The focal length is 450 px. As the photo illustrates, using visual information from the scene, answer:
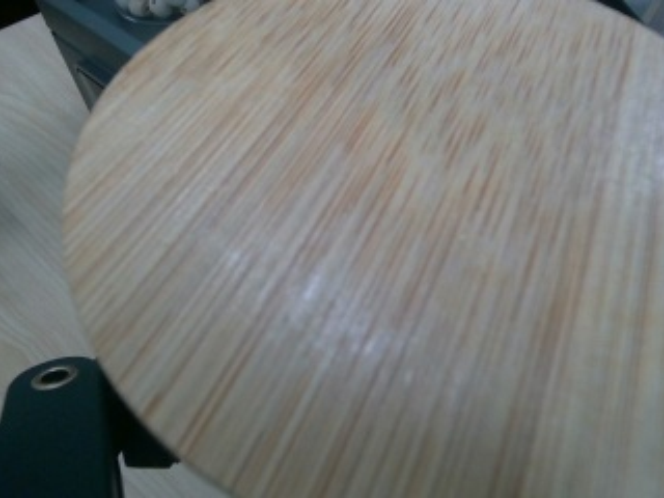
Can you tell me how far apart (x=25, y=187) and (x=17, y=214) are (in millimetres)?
26

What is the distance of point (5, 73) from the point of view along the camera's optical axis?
1.325ft

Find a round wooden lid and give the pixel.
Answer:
(436, 239)

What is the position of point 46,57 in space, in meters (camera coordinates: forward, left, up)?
(0.419, 0.265, 0.179)

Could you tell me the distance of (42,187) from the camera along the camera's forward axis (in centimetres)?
33.2

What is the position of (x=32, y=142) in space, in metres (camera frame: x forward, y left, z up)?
(0.358, 0.238, 0.085)

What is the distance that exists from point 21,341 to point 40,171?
14.3 cm

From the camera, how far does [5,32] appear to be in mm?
439

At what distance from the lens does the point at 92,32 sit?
0.198m

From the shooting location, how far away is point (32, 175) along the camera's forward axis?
339 millimetres

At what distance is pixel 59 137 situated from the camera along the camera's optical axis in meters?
0.360

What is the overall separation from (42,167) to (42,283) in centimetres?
10.9

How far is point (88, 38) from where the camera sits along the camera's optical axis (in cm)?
20.4

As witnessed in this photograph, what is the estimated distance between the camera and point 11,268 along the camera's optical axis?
29.2cm
